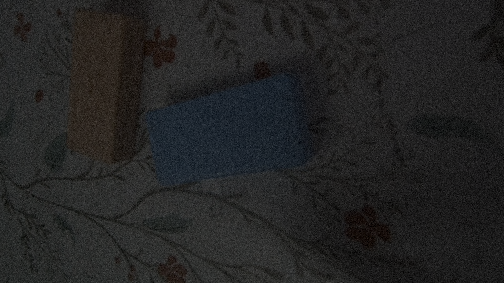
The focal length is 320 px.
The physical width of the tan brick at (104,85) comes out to 3.2 cm.
